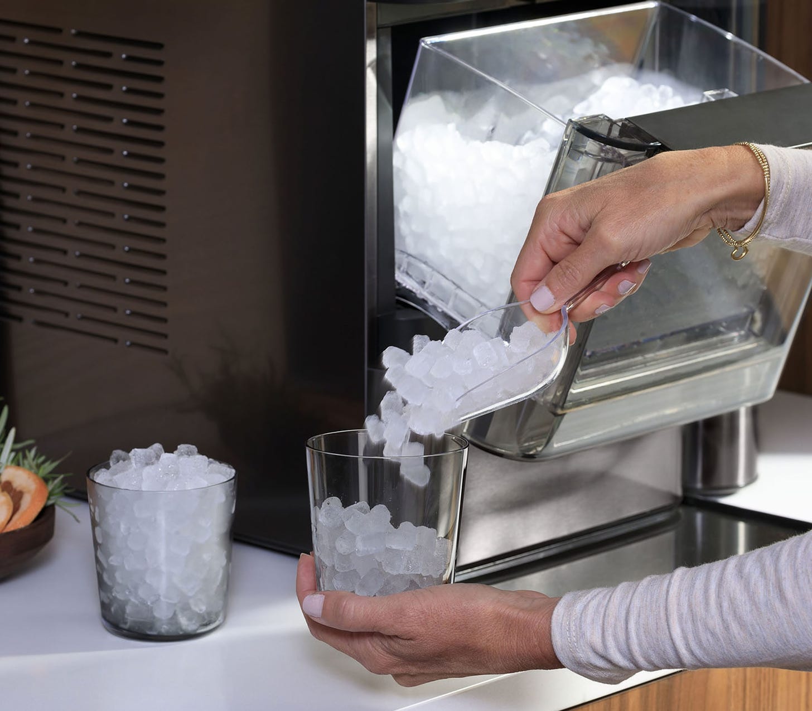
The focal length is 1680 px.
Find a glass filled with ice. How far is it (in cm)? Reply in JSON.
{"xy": [162, 541], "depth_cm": 91.9}
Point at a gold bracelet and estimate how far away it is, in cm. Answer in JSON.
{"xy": [750, 237], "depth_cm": 92.2}
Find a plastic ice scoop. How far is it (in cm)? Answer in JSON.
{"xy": [516, 353], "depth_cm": 86.5}
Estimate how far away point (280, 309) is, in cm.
101.0
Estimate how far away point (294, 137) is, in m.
0.984
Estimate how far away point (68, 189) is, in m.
1.106
